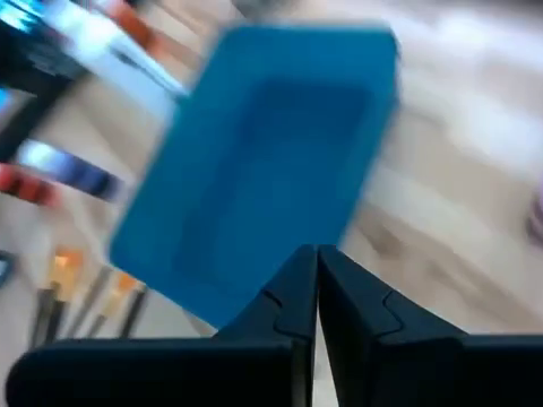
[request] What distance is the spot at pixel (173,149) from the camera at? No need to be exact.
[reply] Around 36 cm.
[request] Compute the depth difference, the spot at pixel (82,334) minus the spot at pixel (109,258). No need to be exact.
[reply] That's about 7 cm.
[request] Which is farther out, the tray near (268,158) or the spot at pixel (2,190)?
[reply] The spot at pixel (2,190), it's more distant.
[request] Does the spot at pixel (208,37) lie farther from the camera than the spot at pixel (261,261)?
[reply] Yes.
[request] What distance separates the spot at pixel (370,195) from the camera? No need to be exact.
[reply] It's 31 cm away.
